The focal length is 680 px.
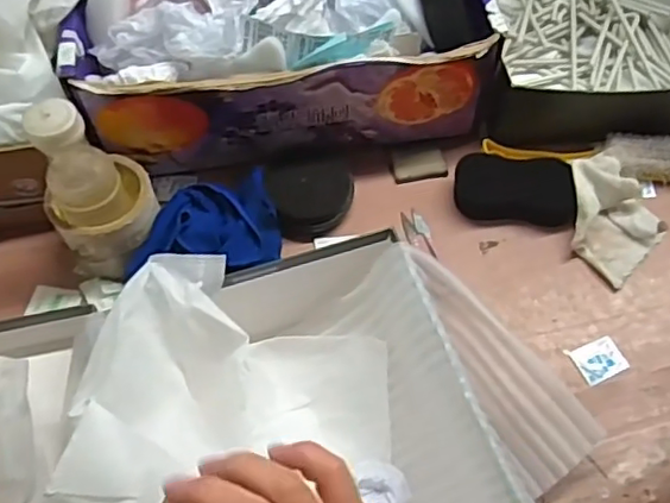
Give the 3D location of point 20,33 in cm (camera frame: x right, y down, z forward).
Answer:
(-27.2, -19.1, 61.7)

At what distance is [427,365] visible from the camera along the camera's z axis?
51.5cm

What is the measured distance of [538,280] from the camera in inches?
25.96

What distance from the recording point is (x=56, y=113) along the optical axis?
1.743 feet

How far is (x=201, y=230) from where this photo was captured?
0.640 m

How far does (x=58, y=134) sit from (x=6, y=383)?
18.7 cm

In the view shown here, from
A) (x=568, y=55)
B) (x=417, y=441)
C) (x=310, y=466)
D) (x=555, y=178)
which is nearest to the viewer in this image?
(x=310, y=466)

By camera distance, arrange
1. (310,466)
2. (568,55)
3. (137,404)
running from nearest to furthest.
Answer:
(310,466), (137,404), (568,55)

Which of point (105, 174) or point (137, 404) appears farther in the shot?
point (105, 174)

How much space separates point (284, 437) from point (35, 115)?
32.0cm

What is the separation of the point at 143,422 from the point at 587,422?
1.101 ft

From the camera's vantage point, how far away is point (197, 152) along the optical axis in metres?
0.692

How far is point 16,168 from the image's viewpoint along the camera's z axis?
0.646m

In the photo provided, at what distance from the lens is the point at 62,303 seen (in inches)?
25.72

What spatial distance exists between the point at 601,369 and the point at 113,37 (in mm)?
540

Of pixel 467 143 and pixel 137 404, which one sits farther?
pixel 467 143

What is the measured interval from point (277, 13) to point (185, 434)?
38.8 cm

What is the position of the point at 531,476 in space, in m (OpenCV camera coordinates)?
(0.160, 0.180, 0.545)

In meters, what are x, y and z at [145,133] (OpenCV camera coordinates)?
(-0.177, -0.113, 0.664)

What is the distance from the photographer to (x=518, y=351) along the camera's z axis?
552mm

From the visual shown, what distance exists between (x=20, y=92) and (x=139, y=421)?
12.88 inches

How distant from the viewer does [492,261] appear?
26.45 inches
